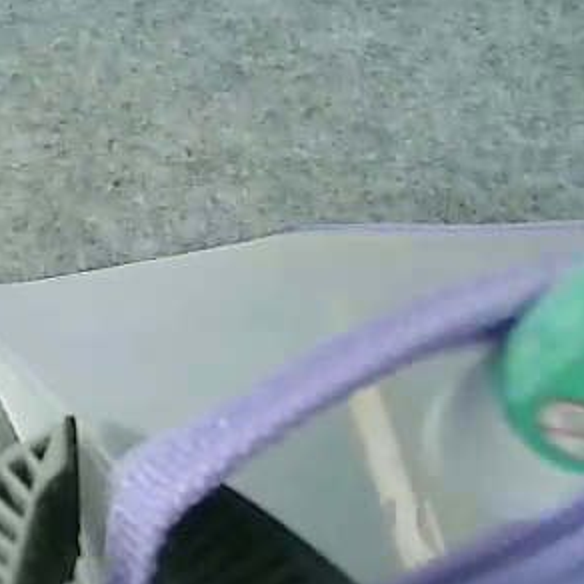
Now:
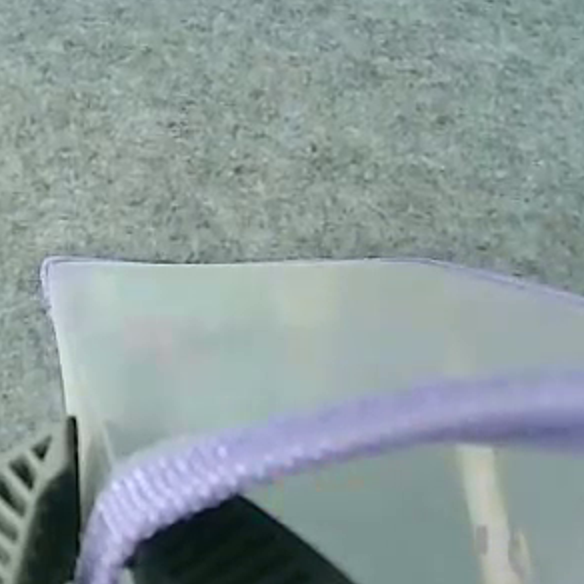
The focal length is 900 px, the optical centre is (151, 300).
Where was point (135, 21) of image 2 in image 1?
[0, 48]
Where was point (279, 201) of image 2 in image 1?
[160, 209]
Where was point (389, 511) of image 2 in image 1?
[292, 498]
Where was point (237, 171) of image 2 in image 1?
[116, 184]
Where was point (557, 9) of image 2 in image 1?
out of view
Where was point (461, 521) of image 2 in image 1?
[362, 498]
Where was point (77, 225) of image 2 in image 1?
out of view
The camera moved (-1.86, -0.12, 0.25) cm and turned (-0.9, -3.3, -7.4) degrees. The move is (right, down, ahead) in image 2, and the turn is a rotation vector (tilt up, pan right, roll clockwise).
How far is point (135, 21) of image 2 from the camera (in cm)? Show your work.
Match in image 1: (0, 48)
Lens distortion: small
With the camera's turn undone = (0, 48) rotated by (0.9, 3.3, 7.4) degrees = (87, 21)
Disparity in x = 87 − 135 = -48 px
Pixels from centre = 87 − 151 = -64 px
Depth = (focal length × move right − pixels from centre × move ahead) / disparity = (900 × (-1.86) − (-64) × 0.25) / (-48) = (-1674 − (-16)) / (-48) = -1658 / (-48) = 34.5 cm
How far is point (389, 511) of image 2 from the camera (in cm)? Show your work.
Match in image 1: (292, 498)
Lens distortion: small
With the camera's turn undone = (292, 498) rotated by (0.9, 3.3, 7.4) degrees = (319, 505)
Disparity in x = 319 − 389 = -70 px
Pixels from centre = 319 − 151 = 168 px
Depth = (focal length × move right − pixels from centre × move ahead) / disparity = (900 × (-1.86) − 168 × 0.25) / (-70) = (-1674 − 42) / (-70) = -1716 / (-70) = 24.5 cm
